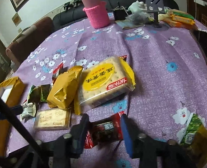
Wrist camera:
Estimate how far the purple tabletop at 163,70 lies from the red snack packet at 104,130 in the physical scene. I need it in centimeters. Tell me briefly. Around 13.2 centimeters, point to point.
Depth of the purple tabletop at 163,70 from the viewer in centimeters? Tell me briefly. About 15.0 centimeters from the camera.
How far does the red snack packet at 104,130 lie from the point of view of this shot in centimeters? Tell me briefly. Somewhere near 10.9 centimeters.
Is the point at 133,122 farther from the camera than the point at 151,48, or is it the other way around? Tell me briefly. The point at 151,48, by depth.
How far is the point at 131,15 from me, looking through this camera in centimeters? Tell me briefly. I'd estimate 27.9 centimeters.
